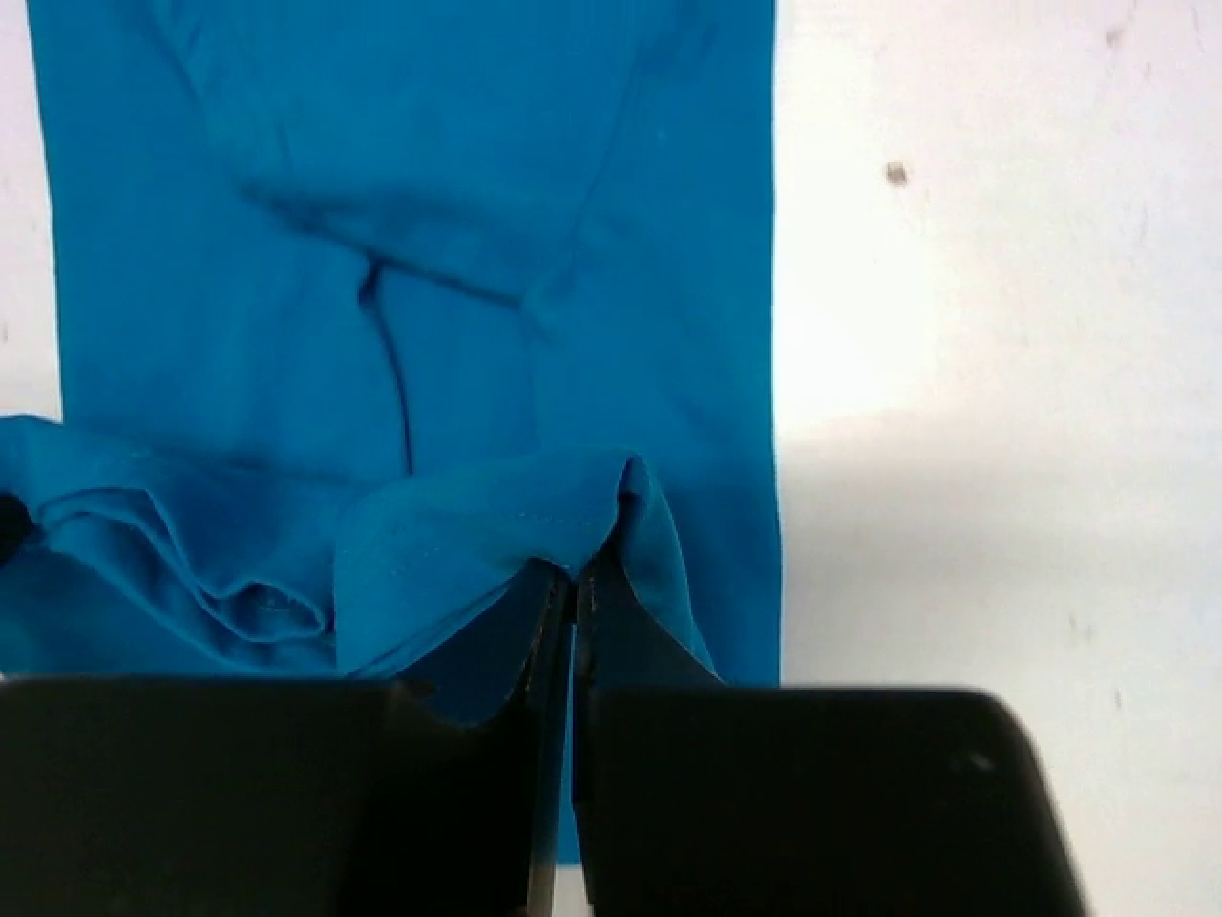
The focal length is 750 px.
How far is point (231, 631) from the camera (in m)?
0.21
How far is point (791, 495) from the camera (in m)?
0.24
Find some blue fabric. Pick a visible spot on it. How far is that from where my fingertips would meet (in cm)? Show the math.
Where the fingertips would meet: pixel (579, 553), depth ≈ 14.9 cm
Blue fabric: pixel (413, 266), depth ≈ 24.1 cm
Ahead = object depth - fingertip depth = 24.1 - 14.9 = 9.2 cm
Right of the fingertips ≈ -5.8 cm
Down from the fingertips ≈ -8.2 cm
Straight-line distance = √(ahead² + right² + down²) = √(9.2² + (-5.8)² + (-8.2)²) = 13.6 cm
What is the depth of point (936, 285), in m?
0.23
